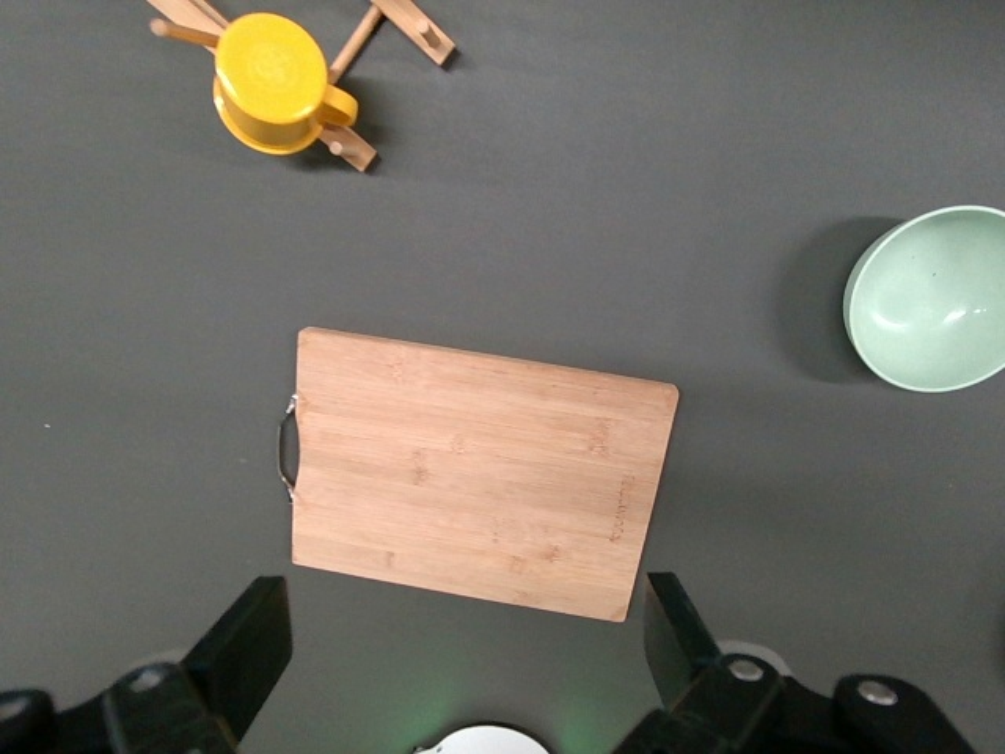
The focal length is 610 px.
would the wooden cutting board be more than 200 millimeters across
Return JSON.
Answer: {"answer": true}
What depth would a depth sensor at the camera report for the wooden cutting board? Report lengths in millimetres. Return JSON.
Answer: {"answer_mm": 552}
